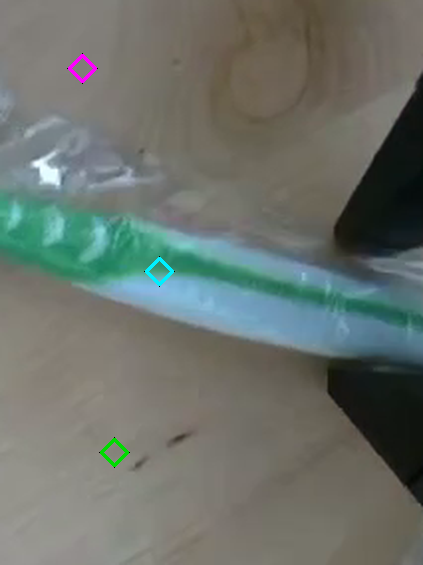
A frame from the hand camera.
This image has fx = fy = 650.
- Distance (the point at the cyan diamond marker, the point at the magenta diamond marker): 1.1 in
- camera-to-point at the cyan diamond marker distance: 3.2 in
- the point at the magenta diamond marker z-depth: 3.3 in
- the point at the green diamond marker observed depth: 3.3 in
